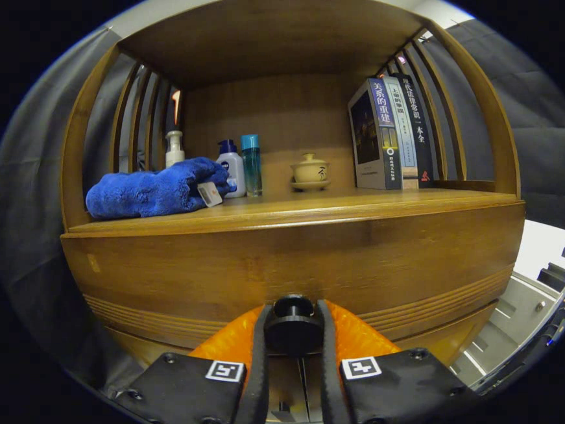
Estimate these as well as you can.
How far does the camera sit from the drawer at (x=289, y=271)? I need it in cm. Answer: 14.2
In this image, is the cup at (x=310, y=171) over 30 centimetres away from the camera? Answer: yes
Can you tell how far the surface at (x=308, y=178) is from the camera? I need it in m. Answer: 0.424
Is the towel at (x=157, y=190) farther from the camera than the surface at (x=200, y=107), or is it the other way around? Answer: surface at (x=200, y=107)
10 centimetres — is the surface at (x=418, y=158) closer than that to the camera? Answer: no
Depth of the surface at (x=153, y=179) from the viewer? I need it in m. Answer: 0.193
